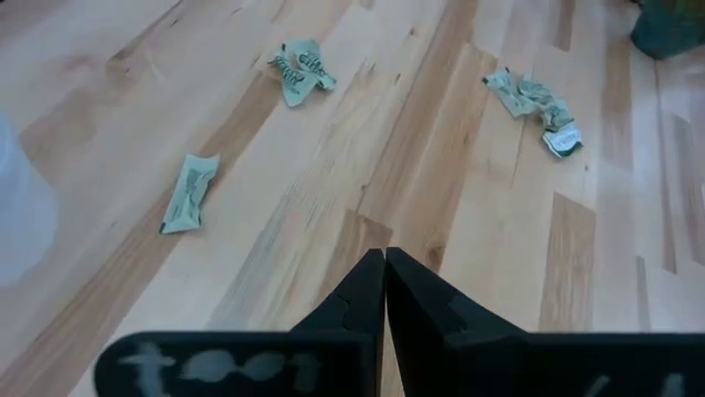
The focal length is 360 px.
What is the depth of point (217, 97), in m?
0.29
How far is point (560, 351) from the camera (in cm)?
3.5
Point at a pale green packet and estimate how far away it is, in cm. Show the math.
Position in the image: (182, 216)
Endpoints: (174, 189), (201, 198)
Apparent size = sqrt((201 - 174)**2 + (198 - 189)**2) = 28 px
Physical size ~ 1.9 cm
Distance from the camera = focal length * physical size / apparent size = 360 * 1.9 / 28 = 24.4 cm
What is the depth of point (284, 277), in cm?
24.0
